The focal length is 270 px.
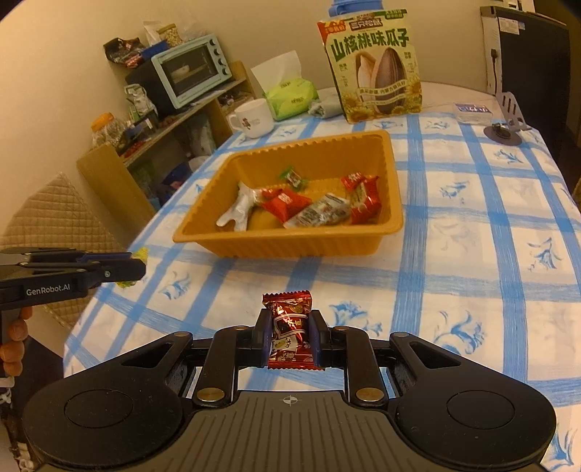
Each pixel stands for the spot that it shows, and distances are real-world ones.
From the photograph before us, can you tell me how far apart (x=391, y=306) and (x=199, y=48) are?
1.446m

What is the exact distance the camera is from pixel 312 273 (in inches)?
12.20

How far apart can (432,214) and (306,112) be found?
0.517 m

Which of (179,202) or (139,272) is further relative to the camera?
(179,202)

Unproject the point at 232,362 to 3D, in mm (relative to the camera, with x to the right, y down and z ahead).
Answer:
(-16, 31, 71)

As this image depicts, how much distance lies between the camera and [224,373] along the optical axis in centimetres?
6.5

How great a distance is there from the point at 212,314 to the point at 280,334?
8.14 inches

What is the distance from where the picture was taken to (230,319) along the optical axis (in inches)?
11.86

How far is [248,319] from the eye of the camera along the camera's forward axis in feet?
0.963

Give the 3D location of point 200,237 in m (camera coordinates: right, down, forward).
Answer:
(-0.106, -0.017, 0.311)

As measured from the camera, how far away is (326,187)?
41.1 centimetres

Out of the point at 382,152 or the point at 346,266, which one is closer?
the point at 346,266

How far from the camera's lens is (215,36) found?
106.7cm

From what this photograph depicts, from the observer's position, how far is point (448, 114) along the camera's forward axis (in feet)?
1.579

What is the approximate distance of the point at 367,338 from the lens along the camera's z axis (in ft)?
0.277

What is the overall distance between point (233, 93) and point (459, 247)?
1.426m

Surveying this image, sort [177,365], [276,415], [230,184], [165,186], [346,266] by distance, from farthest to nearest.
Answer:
[165,186] → [230,184] → [346,266] → [177,365] → [276,415]

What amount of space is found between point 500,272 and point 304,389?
0.240 meters

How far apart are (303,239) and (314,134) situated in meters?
0.366

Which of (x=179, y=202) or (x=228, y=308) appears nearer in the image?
(x=228, y=308)

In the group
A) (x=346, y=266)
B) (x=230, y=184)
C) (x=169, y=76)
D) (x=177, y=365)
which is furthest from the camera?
(x=169, y=76)

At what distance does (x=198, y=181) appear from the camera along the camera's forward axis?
57.8 centimetres

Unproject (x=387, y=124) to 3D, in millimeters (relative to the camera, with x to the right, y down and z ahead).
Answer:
(208, -271, 511)
